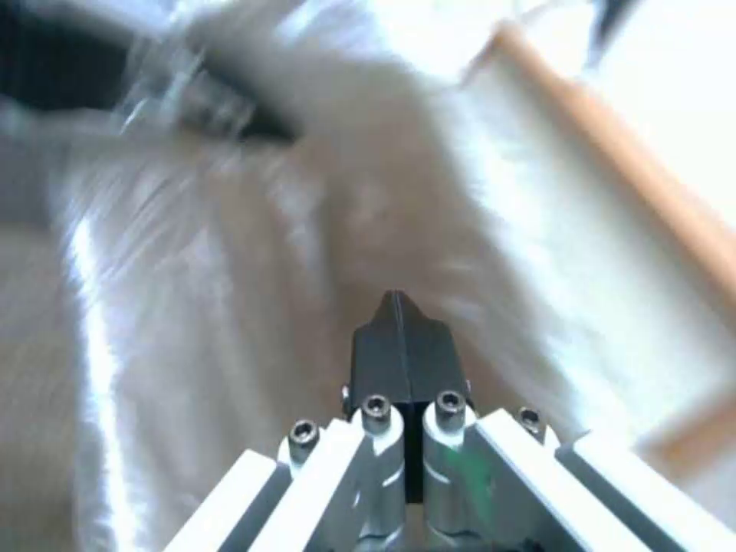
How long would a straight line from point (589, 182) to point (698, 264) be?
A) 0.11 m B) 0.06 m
A
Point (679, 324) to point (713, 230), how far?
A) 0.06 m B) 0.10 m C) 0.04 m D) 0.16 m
A
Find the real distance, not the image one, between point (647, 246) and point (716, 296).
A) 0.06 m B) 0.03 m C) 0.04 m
A
